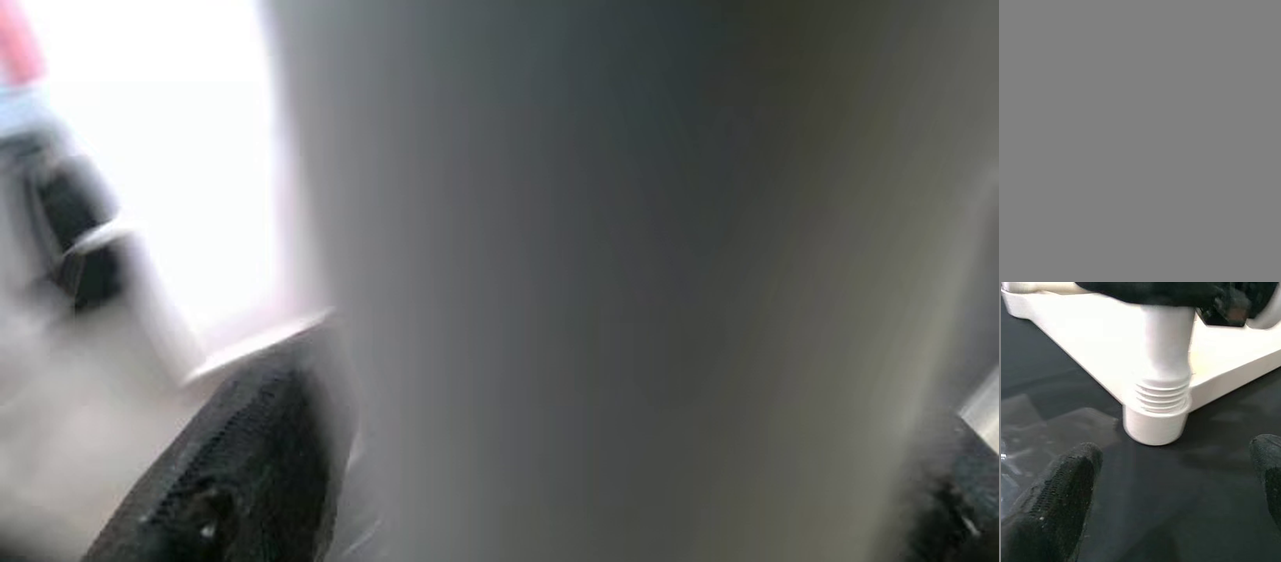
Along the camera's viewing axis, the socket at (1155, 419) is 18.2 cm out.
The direct distance between the spot at (1223, 413) and the socket at (1155, 419) works out to 9.0 cm.
As the crow flies, the spot at (1120, 468) to the spot at (1073, 349) is 17.0 cm.
